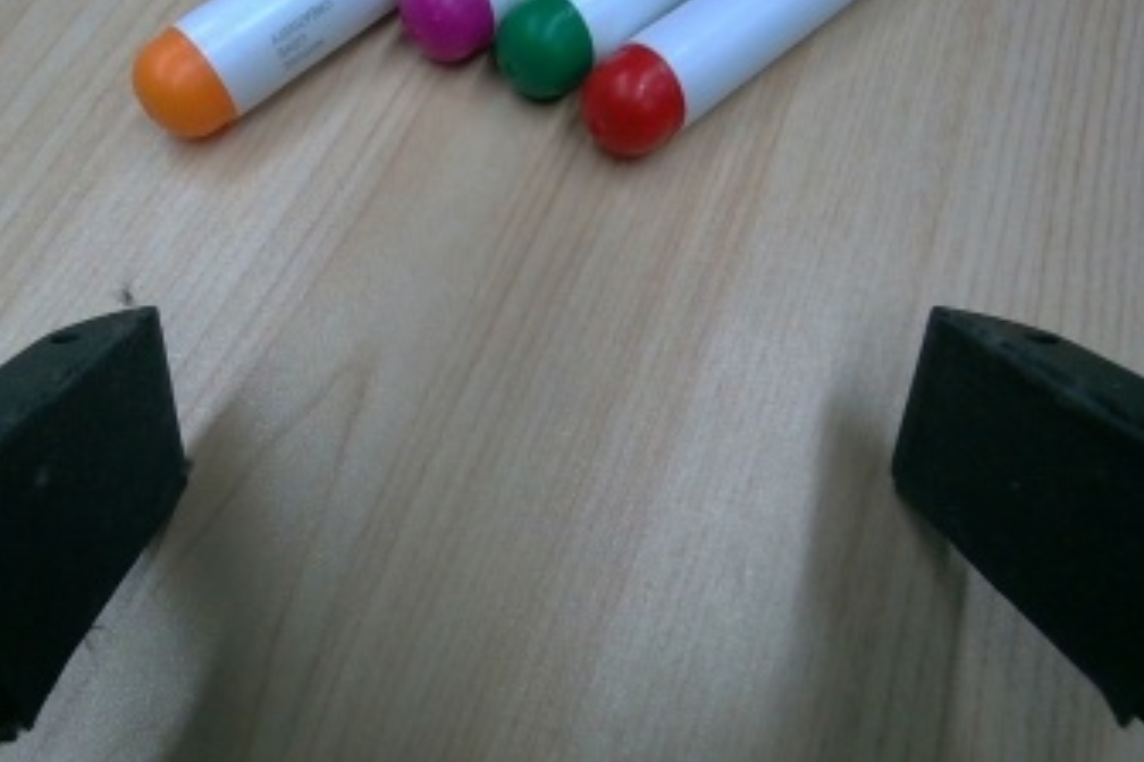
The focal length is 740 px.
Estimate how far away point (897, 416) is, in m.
0.099
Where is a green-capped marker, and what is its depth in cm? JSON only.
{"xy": [546, 42], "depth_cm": 10.6}
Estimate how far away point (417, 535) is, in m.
0.092
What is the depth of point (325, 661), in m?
0.086
